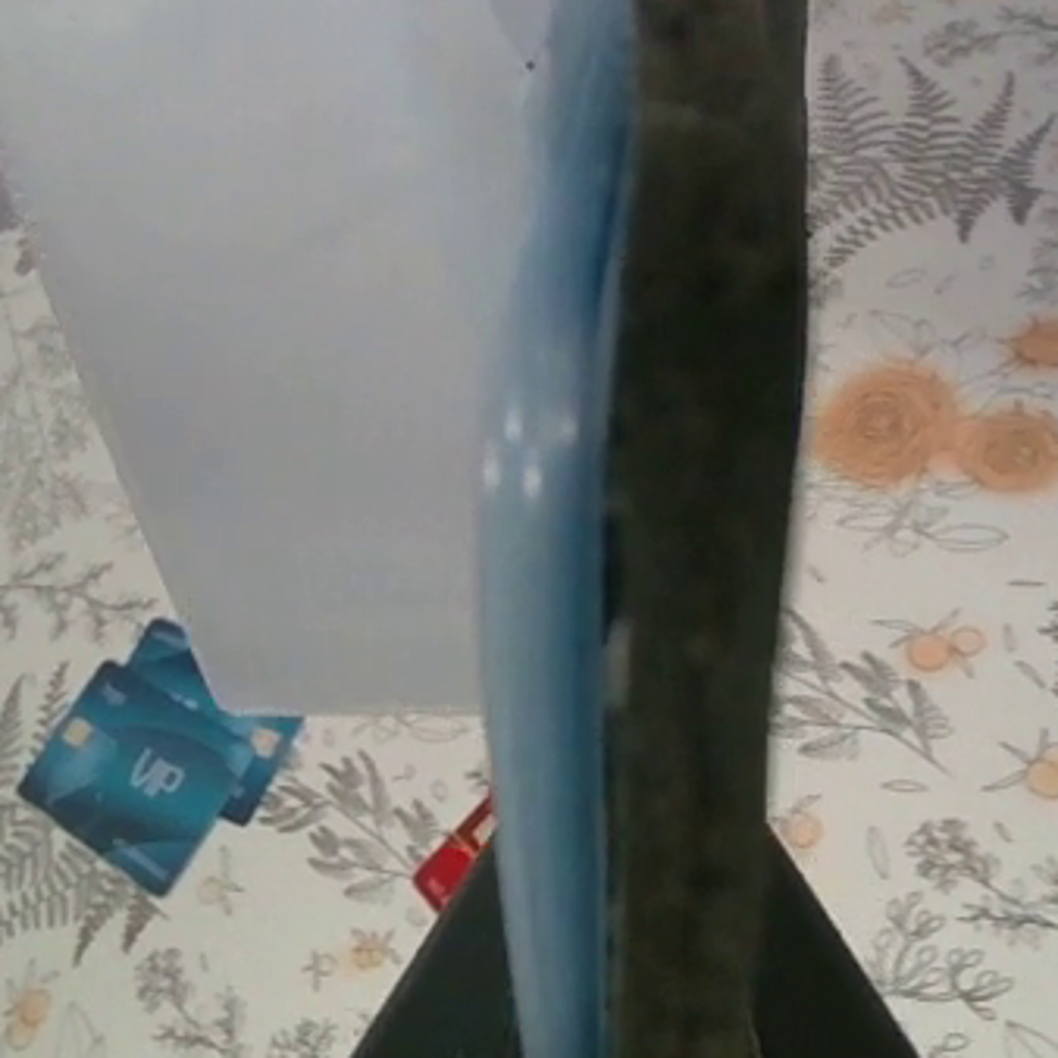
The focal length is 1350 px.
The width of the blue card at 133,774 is 0.052 meters.
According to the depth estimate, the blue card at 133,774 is 0.455 meters from the camera.
